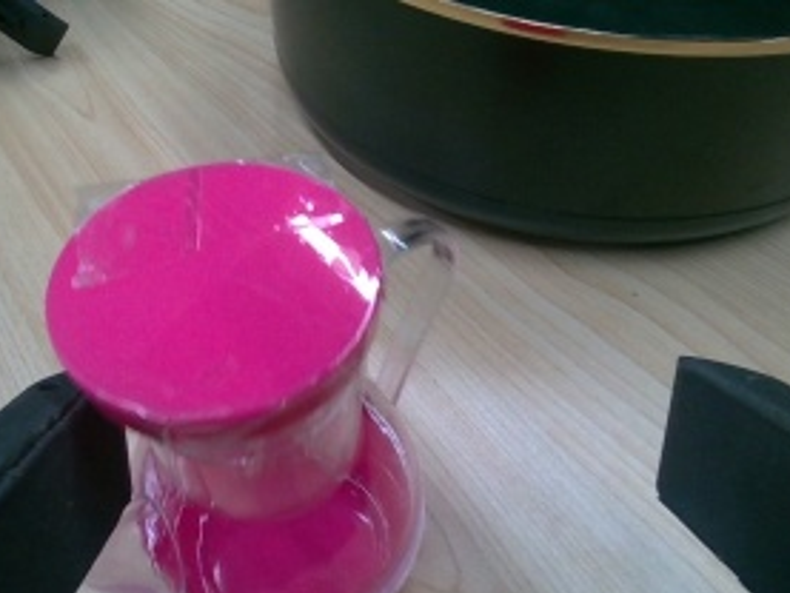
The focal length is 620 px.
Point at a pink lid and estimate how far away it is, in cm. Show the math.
Location: (218, 275)
Edges: (54, 336), (377, 255)
Apparent size = √((377 − 54)² + (336 − 255)²) = 333 px
True size ≈ 3.9 cm
Distance = focal length × true size ÷ apparent size = 620 × 3.9 ÷ 333 = 7.3 cm
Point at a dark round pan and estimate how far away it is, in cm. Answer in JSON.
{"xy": [577, 121], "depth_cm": 18.1}
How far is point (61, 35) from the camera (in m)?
0.31
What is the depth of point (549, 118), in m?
0.18
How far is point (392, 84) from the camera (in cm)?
20.2
